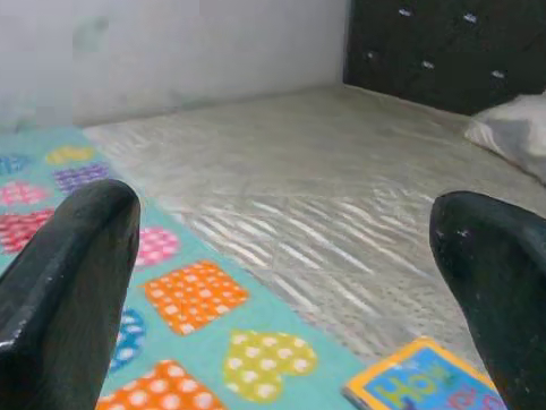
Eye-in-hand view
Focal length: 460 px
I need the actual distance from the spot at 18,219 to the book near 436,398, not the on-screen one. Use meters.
0.744 m
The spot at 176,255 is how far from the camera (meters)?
0.781 m
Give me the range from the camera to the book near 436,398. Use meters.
0.552 m
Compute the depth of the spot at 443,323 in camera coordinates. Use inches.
26.7 in
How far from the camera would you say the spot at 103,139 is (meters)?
1.226 m
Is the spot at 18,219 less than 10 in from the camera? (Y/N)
N
